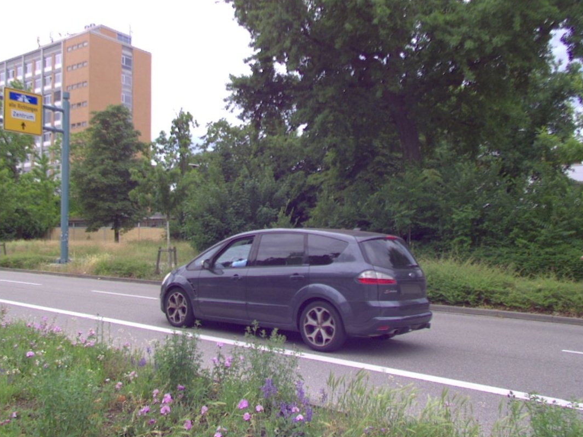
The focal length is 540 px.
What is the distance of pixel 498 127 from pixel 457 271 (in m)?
22.7

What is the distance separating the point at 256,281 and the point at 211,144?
3369 centimetres

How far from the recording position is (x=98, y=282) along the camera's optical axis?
19.7 m

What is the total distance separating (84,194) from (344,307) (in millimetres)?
36739

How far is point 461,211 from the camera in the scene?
19.5 metres

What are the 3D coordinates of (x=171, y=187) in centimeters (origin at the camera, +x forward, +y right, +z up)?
(1872, -420, 106)

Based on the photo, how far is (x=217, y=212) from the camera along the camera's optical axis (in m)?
29.3

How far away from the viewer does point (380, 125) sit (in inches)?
976

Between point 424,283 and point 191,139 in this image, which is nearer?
point 424,283

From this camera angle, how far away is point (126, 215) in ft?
130

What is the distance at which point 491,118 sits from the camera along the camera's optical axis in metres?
27.0

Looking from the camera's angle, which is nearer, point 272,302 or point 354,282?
point 354,282

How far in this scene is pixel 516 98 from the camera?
1914 centimetres

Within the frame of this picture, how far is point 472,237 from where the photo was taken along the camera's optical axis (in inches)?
757

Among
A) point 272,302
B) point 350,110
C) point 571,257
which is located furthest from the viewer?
point 350,110

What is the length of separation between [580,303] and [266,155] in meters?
28.2

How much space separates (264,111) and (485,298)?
62.2ft

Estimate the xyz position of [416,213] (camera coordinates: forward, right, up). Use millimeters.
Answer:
(20210, 4495, 157)

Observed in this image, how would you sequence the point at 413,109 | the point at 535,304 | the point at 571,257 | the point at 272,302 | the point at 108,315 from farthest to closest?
the point at 413,109, the point at 571,257, the point at 535,304, the point at 108,315, the point at 272,302

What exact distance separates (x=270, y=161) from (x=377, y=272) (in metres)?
34.1

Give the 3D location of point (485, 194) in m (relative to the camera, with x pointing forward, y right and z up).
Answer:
(20.03, 6.83, 0.81)

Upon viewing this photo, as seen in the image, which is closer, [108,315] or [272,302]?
[272,302]

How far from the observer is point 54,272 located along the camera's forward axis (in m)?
22.6
